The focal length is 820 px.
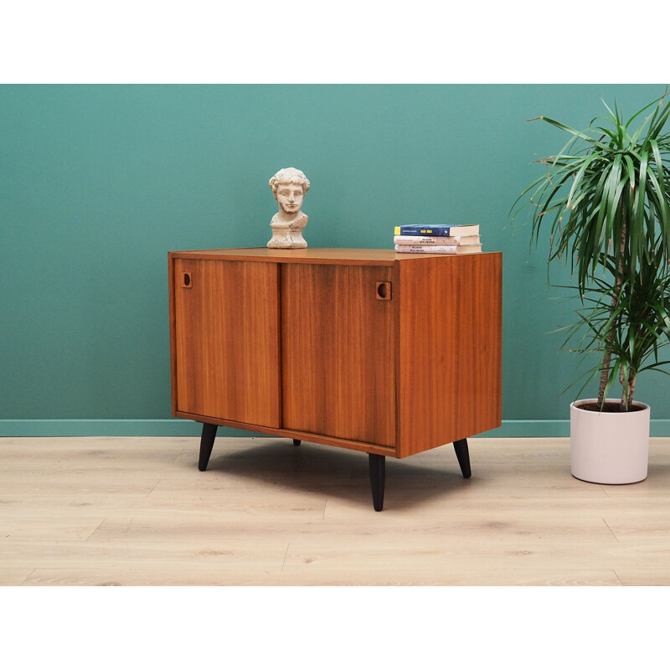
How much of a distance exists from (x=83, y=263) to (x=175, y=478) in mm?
1170

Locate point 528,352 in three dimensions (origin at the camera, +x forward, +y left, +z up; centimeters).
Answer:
(365, -86, -8)

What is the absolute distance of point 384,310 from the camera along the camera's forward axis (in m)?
2.69

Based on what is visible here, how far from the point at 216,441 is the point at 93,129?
59.3 inches

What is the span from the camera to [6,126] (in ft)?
12.1

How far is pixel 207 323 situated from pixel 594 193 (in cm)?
153

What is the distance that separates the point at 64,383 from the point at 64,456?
429mm

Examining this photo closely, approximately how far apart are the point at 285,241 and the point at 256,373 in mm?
620

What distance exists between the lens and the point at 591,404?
3236mm

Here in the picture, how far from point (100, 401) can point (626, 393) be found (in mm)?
2297

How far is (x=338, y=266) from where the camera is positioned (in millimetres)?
2809

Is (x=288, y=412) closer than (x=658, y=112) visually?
Yes

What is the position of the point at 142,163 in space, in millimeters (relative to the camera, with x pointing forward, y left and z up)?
(3674, 862, 769)

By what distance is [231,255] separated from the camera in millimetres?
3100

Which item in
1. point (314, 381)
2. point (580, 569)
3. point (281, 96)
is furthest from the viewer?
point (281, 96)

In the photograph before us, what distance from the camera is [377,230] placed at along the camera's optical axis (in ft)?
11.9

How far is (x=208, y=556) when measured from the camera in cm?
242

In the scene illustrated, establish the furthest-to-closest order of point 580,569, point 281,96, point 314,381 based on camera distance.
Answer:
point 281,96
point 314,381
point 580,569

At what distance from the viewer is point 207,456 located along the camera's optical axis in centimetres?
327

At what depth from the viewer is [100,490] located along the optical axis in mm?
3031

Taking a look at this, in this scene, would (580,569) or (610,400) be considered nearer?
(580,569)

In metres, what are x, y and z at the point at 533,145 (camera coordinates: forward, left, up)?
(3.56, -0.87, 0.83)

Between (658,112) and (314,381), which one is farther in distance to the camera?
(658,112)
